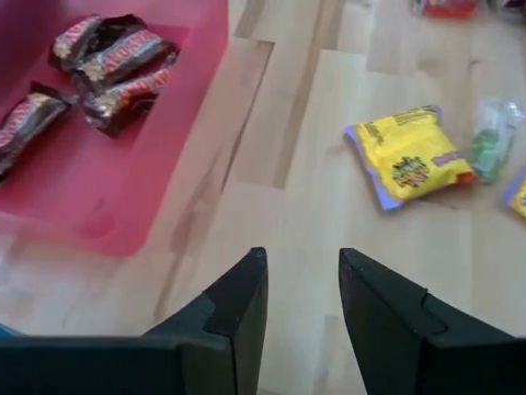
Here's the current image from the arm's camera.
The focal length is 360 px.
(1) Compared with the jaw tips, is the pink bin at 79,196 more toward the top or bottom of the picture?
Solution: Top
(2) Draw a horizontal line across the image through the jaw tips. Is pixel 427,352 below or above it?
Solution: Below
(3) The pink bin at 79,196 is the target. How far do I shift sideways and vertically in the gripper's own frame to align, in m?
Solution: 0.152 metres to the left, then 0.031 metres down
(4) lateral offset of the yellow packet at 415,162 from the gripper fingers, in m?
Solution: 0.090 metres to the right
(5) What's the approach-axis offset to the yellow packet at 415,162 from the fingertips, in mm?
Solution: About 144 millimetres
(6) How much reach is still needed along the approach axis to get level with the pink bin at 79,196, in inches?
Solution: About 5.9 inches
